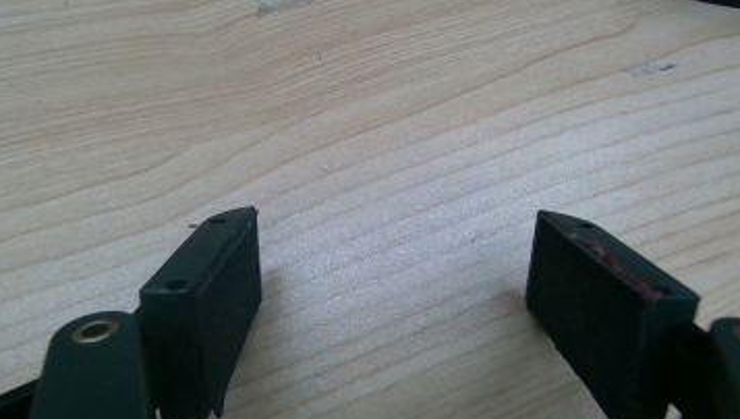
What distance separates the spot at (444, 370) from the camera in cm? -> 10.3 centimeters
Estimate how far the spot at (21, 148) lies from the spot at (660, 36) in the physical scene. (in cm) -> 21.1 centimeters
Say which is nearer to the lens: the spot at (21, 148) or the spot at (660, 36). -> The spot at (21, 148)
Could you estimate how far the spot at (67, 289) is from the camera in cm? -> 10.8 centimeters
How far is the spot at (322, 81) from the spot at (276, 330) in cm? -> 8.0 centimeters
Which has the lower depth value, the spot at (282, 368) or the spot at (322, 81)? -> The spot at (282, 368)
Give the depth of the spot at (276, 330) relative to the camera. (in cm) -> 10.6 centimeters
